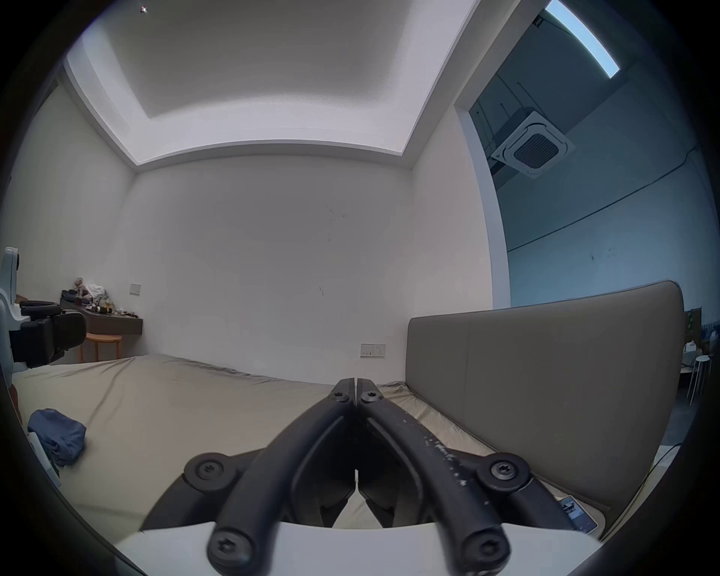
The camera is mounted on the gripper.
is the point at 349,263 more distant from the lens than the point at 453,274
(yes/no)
yes
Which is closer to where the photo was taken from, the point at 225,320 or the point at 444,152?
the point at 444,152
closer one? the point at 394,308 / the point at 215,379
the point at 215,379
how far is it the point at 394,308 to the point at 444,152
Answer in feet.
3.8 feet
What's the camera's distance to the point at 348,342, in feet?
4.8 feet
